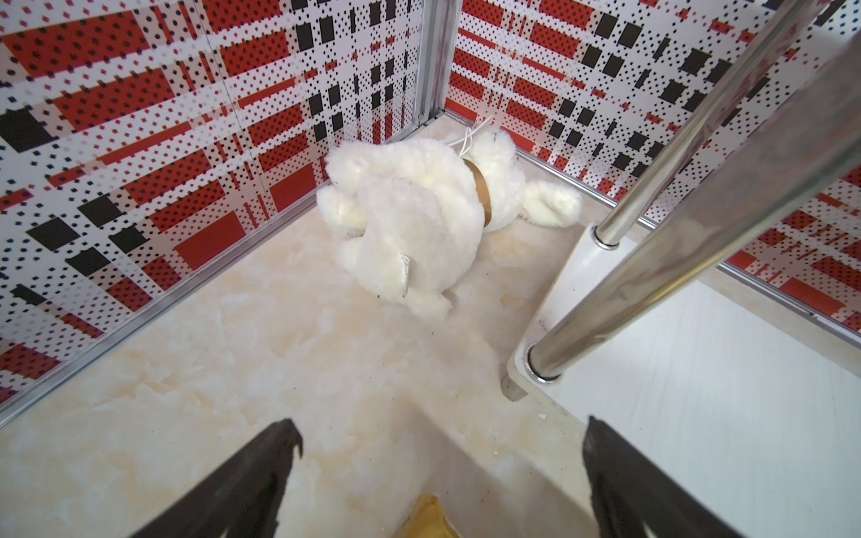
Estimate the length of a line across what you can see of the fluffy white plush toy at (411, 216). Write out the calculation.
Actual size ~ 21.4 cm
Opposite edges: (343, 266), (513, 143)
Apparent size = sqrt((513 - 343)**2 + (266 - 143)**2) = 210 px
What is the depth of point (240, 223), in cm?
36.6
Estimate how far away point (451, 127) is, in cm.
52.2
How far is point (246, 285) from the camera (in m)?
0.299
